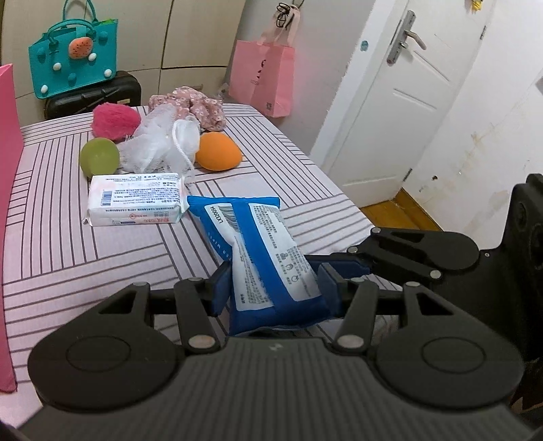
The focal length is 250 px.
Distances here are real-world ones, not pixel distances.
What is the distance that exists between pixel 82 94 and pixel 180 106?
0.59m

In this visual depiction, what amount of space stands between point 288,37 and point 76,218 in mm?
875

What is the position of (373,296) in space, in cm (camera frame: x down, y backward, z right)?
(3.4, -9.0, 3.9)

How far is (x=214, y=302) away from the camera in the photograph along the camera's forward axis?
10.5cm

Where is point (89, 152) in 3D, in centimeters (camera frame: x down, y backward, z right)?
(-5.0, -17.7, -16.4)

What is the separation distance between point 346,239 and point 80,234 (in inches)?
9.57

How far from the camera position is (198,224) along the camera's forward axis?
206 millimetres

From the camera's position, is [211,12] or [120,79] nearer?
[120,79]

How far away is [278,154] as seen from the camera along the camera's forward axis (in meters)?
0.33

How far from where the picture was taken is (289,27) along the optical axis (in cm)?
72.9

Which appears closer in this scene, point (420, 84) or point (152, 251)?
point (152, 251)

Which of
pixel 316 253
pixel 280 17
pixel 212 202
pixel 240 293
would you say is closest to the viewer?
pixel 240 293

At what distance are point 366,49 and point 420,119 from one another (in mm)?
639

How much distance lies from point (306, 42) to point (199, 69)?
0.54 metres

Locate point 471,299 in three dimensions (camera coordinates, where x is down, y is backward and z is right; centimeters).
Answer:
(5.0, -10.3, 11.0)

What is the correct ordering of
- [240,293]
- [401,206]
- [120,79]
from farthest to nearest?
1. [401,206]
2. [120,79]
3. [240,293]

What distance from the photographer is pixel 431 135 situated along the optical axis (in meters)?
1.26

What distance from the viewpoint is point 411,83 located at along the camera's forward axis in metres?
0.83

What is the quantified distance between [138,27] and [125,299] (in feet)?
3.42

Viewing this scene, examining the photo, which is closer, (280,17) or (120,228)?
(120,228)

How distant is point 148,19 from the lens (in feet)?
2.21

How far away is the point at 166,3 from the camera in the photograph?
0.67m

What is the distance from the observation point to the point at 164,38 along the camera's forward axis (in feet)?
2.57
